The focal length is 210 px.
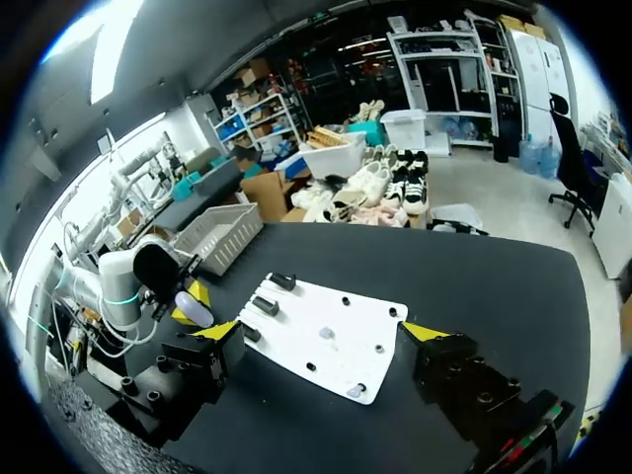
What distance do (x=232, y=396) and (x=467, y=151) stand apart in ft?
10.79

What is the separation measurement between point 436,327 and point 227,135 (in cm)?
514.7

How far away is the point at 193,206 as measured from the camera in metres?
1.31

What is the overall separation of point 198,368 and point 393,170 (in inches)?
46.48

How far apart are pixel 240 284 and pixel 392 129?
1277 mm

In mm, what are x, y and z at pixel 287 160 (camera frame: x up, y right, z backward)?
(1059, -394, -2345)

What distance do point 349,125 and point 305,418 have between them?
5.253 ft

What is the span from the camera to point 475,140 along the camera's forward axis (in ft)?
6.44

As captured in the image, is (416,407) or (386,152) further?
(386,152)

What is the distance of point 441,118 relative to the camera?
213.8 cm

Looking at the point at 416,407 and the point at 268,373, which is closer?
the point at 416,407

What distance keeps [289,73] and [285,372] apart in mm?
3806

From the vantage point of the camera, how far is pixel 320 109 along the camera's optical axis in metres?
3.31

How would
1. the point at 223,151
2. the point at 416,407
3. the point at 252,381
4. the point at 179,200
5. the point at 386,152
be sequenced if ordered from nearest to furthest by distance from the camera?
the point at 416,407, the point at 252,381, the point at 386,152, the point at 179,200, the point at 223,151

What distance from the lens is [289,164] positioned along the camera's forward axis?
7.131 ft

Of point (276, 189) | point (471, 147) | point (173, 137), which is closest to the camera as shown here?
point (276, 189)

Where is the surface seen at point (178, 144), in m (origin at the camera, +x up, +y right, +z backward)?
(2.301, -3.163, -3.422)

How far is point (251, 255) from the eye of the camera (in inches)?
21.65

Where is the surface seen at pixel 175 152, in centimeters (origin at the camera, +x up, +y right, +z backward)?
(70.4, -106.9, -114.3)

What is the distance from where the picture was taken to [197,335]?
8.0 centimetres

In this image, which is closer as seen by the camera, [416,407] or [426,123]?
[416,407]

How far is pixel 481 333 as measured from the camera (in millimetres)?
214

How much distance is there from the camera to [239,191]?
1529 mm
